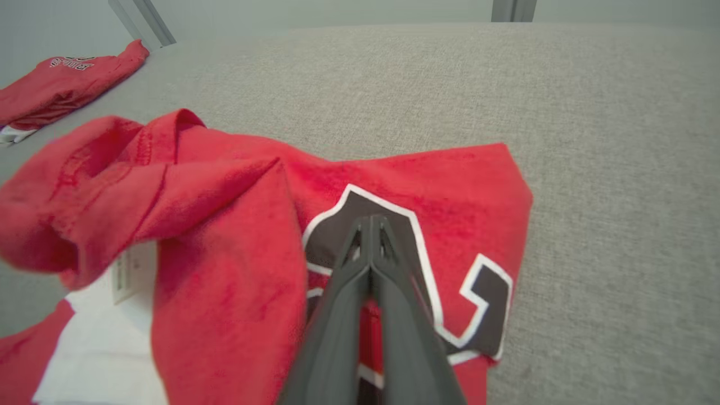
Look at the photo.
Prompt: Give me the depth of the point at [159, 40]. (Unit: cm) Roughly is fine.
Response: 92 centimetres

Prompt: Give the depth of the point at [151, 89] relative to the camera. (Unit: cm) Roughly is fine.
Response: 32 centimetres

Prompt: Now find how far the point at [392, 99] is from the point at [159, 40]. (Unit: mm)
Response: 1119 millimetres

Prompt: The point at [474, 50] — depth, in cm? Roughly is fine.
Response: 23 centimetres

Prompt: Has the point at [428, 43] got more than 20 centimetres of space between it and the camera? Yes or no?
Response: yes

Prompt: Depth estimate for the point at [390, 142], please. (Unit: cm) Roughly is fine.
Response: 17 centimetres

